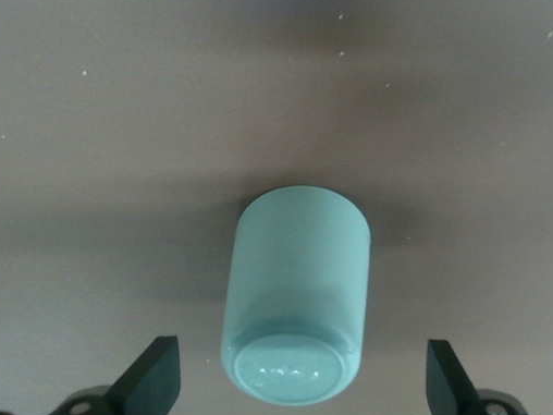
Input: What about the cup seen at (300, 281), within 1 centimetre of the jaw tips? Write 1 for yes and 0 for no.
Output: 0
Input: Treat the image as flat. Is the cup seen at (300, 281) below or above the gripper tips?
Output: above
